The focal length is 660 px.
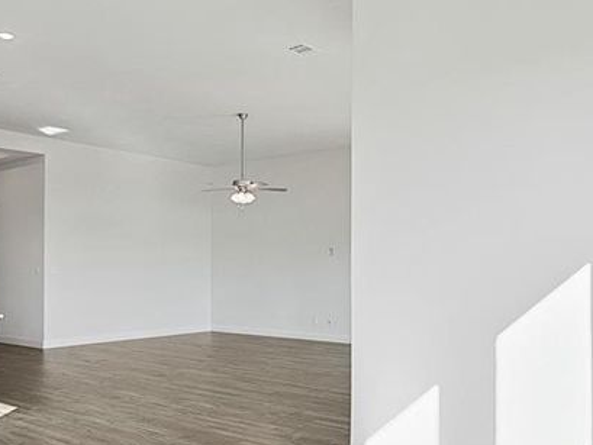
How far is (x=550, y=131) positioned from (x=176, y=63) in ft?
13.8

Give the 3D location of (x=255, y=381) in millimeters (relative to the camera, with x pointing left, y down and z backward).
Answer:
(439, 1721, -6930)

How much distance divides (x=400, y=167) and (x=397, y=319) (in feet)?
2.86

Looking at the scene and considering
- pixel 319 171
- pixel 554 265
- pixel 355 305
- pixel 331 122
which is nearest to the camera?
pixel 554 265

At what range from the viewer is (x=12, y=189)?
10.5m

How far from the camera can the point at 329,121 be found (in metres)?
9.15

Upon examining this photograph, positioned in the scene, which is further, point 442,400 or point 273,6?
point 273,6

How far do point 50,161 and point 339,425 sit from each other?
6.91 m

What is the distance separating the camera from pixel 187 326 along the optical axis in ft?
39.5

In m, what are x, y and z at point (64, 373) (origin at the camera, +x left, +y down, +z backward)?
(2.68, 1.75, -7.43)

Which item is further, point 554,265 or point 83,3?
point 83,3

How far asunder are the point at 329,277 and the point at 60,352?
4411 mm

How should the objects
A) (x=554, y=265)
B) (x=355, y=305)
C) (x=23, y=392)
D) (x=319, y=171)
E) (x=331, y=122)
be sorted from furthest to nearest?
(x=319, y=171) → (x=331, y=122) → (x=23, y=392) → (x=355, y=305) → (x=554, y=265)

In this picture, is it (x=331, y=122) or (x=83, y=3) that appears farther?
(x=331, y=122)

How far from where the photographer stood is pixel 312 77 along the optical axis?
713 centimetres

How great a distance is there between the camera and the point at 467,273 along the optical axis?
3494 mm

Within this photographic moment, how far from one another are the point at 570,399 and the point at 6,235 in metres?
9.63

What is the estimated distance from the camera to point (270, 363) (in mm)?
8296

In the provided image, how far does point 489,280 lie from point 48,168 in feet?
26.9

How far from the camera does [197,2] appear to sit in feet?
16.7

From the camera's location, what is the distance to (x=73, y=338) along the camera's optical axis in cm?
1014

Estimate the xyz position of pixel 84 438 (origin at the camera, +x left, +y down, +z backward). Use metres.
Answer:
(1.51, 1.55, -4.56)

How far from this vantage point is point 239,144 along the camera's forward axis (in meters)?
10.6
